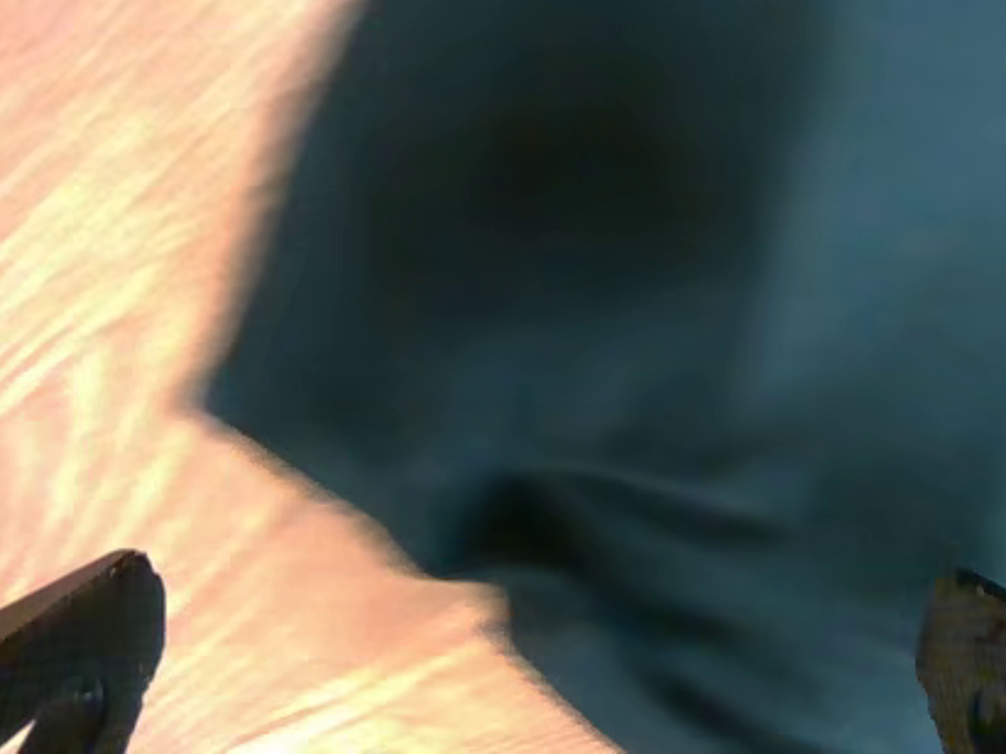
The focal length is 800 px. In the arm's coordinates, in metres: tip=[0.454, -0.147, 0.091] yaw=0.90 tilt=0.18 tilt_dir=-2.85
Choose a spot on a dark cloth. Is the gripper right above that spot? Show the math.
Dark cloth: at (791, 297)
Where the gripper would land: (605, 317)
Offset right in the picture ~ 0.041 m
Offset up in the picture ~ 0.008 m
Picture right, in the arm's axes = (cos(yaw), sin(yaw)) = (cos(0.90), sin(0.90)) = (0.622, 0.783)
Picture up, in the arm's axes = (-sin(yaw), cos(yaw)) = (-0.783, 0.622)
Move = offset right * picture right + offset up * picture up = 0.041 * (0.622, 0.783) + 0.008 * (-0.783, 0.622) = (0.019, 0.037) m
Target = tip + move = (0.454, -0.147) + (0.019, 0.037) = (0.473, -0.110) m
Length of the move = sqrt(0.019**2 + 0.037**2) = 0.042 m
Lined up (within 0.02 m)? 0.042 >= 0.02, so no
